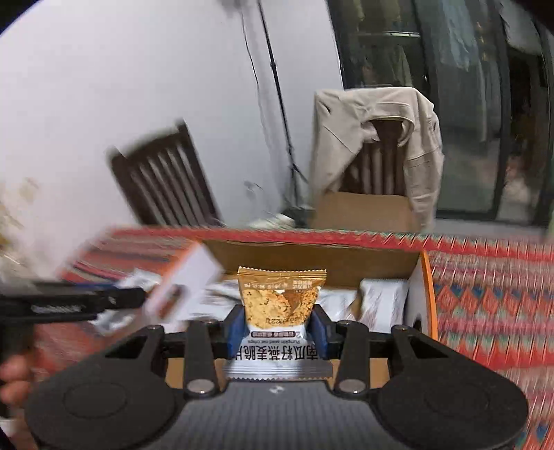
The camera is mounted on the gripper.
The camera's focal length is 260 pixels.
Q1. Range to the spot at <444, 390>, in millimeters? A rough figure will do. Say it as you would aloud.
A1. Forty-six millimetres

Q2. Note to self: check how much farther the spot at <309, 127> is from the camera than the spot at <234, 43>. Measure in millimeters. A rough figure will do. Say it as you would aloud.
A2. Three hundred fifty-two millimetres

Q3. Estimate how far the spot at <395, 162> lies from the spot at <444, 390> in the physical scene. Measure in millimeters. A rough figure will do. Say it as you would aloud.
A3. One thousand thirty-one millimetres

